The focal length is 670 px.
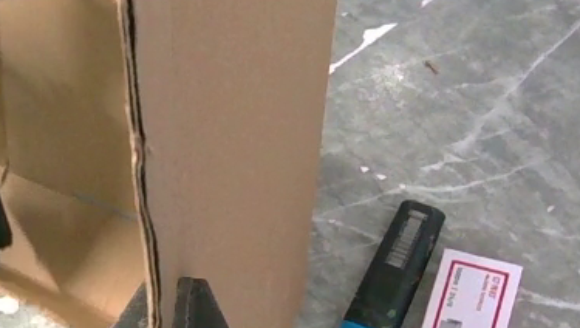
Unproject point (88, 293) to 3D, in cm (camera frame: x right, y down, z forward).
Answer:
(-12.5, 8.0, 40.0)

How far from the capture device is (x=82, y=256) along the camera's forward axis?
1.351ft

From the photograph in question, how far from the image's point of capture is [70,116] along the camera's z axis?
412 mm

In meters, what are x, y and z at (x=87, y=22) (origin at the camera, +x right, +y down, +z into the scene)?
(-0.117, -0.081, 0.379)

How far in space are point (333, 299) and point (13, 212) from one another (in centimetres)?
23.0

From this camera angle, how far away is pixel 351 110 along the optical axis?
0.41 meters

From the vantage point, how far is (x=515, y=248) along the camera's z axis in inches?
13.87

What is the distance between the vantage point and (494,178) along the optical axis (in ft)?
1.22

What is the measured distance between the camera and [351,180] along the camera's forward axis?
1.284 feet

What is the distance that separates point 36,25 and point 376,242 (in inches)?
9.32

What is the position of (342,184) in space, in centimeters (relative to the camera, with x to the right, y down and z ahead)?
(2.9, 1.2, 39.1)

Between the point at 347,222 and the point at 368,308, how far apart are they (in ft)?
0.19

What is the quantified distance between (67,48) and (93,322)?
6.49 inches

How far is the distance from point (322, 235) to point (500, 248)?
9.2cm

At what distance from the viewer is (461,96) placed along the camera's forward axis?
0.40 m

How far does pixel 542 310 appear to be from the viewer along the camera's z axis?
0.34 metres

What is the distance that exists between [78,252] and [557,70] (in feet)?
0.98

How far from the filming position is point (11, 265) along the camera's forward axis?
16.64 inches
